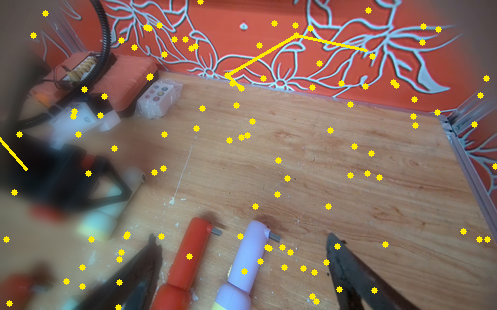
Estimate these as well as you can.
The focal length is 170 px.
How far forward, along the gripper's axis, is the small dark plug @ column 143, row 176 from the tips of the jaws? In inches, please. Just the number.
8.9
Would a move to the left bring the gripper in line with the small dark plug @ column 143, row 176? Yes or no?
Yes.
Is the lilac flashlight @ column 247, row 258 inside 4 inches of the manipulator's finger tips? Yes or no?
No.
